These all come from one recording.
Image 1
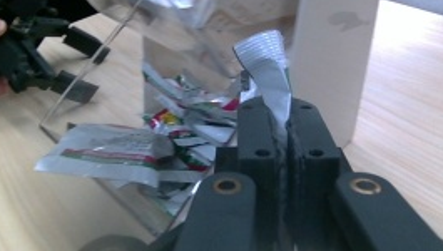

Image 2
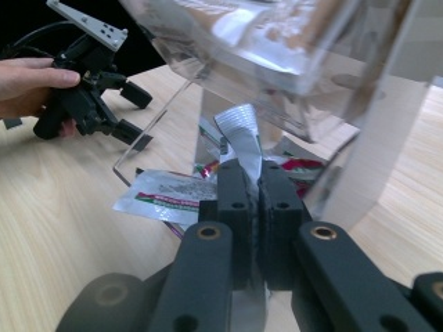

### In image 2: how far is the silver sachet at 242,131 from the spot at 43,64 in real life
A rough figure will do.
312 mm

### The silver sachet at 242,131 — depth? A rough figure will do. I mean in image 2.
123 mm

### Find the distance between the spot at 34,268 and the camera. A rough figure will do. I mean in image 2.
250 mm

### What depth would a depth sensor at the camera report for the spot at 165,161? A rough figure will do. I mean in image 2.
349 mm

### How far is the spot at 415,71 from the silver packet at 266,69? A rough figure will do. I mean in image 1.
327 mm

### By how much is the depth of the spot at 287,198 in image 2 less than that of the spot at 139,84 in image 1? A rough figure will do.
324 mm

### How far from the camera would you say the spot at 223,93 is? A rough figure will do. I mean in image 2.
185 mm

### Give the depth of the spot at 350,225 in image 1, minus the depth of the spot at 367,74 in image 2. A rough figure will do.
-86 mm

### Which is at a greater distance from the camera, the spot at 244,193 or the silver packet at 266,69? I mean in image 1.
The silver packet at 266,69

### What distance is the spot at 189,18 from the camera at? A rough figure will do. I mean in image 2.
135 mm

